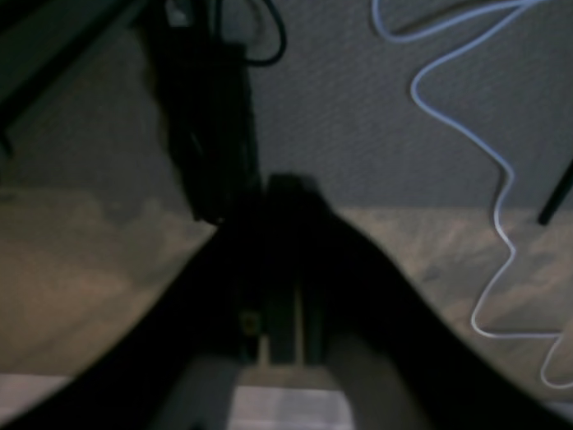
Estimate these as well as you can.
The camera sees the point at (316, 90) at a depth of 15.4 in.
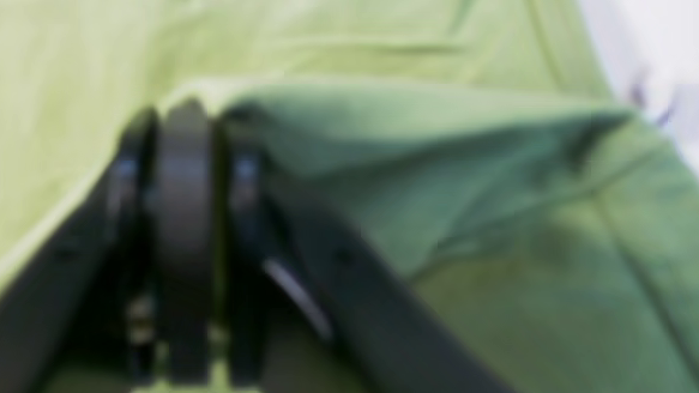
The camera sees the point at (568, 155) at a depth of 6.2 in.
